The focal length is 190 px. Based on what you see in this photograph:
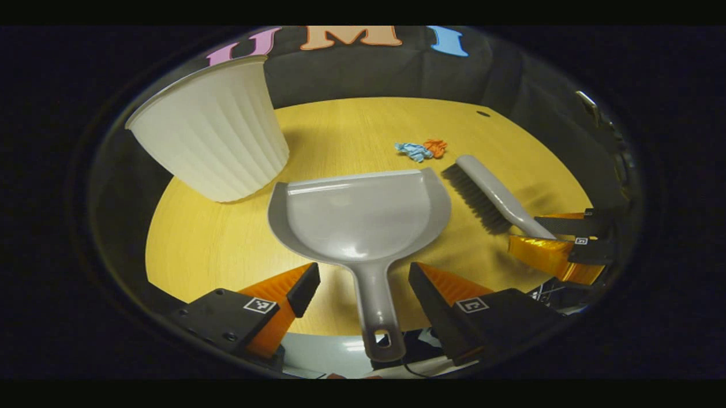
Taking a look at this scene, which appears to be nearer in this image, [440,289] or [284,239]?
[440,289]

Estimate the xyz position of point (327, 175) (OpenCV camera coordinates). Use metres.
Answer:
(-0.060, -0.054, 0.302)

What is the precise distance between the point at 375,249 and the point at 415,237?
49mm

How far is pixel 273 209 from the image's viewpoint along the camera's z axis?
0.206m

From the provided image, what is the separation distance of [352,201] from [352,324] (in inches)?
6.74

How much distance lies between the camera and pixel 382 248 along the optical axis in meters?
0.199

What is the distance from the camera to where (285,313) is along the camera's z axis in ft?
0.256

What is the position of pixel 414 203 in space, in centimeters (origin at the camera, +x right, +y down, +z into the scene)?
(6.7, -0.1, 23.2)

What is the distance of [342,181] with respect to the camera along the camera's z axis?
253mm

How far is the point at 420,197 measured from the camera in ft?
0.773

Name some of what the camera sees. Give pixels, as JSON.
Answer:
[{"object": "wooden desktop", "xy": [225, 243]}]

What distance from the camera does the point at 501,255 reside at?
19.5 cm

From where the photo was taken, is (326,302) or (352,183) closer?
(326,302)

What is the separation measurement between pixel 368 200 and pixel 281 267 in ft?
0.488

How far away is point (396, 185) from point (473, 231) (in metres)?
0.135

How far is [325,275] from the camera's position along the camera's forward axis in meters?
0.192

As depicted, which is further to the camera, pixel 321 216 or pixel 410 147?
pixel 410 147

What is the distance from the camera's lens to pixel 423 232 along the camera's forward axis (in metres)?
0.205
